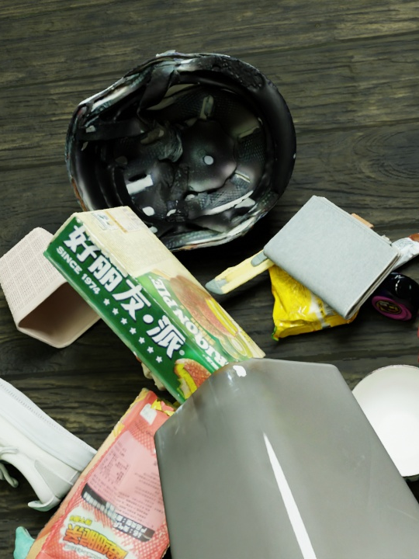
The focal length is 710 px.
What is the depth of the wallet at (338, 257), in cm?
81.2
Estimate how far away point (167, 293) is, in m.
0.73
